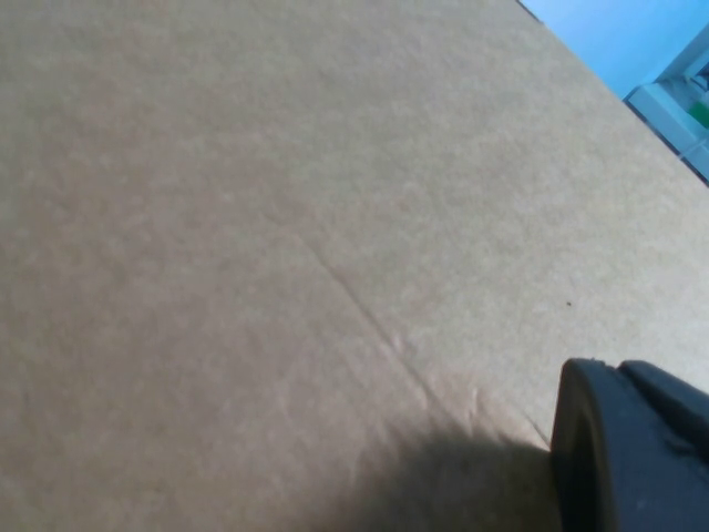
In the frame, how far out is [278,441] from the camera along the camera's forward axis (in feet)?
0.342

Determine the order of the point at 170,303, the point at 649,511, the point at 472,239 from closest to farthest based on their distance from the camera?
1. the point at 649,511
2. the point at 170,303
3. the point at 472,239

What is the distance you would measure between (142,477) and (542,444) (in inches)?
2.76

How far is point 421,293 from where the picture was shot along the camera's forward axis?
0.443 feet

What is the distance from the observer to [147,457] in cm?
9.5

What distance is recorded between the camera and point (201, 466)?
0.320ft

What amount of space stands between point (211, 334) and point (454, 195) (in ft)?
0.243

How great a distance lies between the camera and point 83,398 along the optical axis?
97mm

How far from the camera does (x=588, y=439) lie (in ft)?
0.314

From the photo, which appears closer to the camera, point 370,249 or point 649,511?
point 649,511

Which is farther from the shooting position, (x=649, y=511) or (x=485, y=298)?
(x=485, y=298)

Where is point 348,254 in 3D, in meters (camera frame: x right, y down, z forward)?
(-0.002, -0.004, 0.134)

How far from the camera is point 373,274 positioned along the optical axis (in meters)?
0.133

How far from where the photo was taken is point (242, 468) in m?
0.100

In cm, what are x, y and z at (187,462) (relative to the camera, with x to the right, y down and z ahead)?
(-2.4, 2.7, 9.7)

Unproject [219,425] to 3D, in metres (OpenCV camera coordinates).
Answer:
(-0.021, 0.023, 0.102)

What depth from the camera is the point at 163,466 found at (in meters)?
0.095

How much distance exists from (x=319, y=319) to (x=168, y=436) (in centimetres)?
3.4

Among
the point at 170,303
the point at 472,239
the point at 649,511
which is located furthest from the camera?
the point at 472,239

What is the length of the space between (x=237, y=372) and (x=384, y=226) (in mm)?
50

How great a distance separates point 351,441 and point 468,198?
0.243 ft

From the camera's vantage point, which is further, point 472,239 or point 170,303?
point 472,239

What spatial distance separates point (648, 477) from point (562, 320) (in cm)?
6.9
